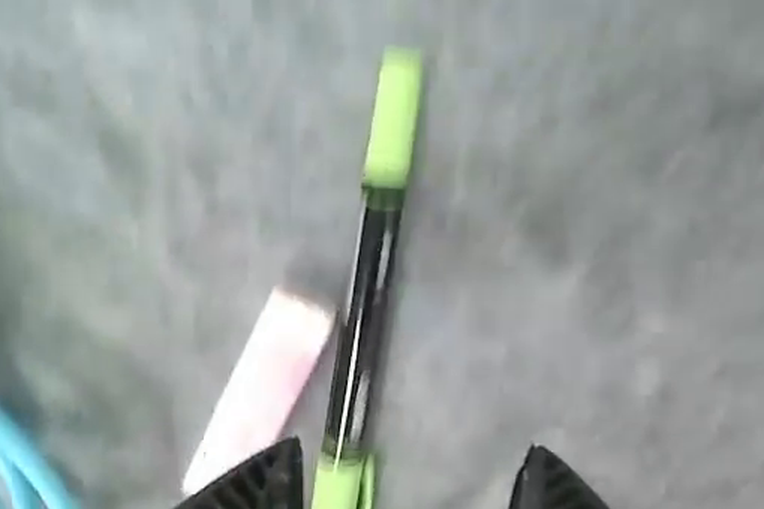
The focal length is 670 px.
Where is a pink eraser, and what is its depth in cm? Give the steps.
Position in the image: (261, 389)
Endpoints: (226, 384), (288, 415)
Apparent size = √((288 − 226)² + (415 − 384)²) = 69 px
Physical size ≈ 1.8 cm
Distance from the camera = focal length × physical size / apparent size = 670 × 1.8 / 69 = 17.5 cm
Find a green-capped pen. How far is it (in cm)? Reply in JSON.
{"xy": [369, 297], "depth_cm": 16.6}
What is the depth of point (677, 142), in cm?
15.9
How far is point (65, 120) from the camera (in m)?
0.16
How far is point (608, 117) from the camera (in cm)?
15.7
